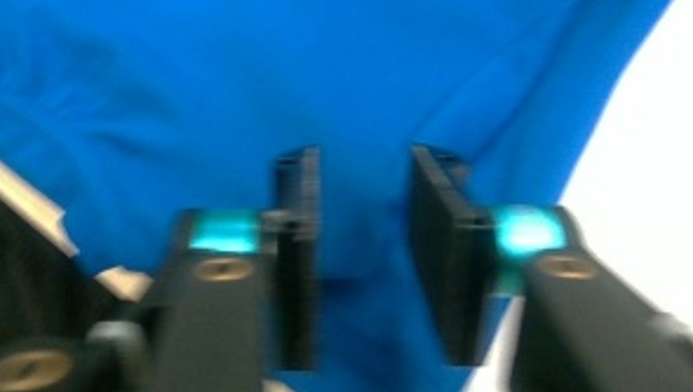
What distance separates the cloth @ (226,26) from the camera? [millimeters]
~190 millimetres
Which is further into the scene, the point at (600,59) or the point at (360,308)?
the point at (600,59)
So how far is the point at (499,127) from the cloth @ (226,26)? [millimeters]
~106 millimetres
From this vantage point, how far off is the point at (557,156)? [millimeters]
~169 millimetres
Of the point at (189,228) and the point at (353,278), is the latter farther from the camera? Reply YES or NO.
YES
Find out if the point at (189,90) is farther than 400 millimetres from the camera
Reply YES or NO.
NO
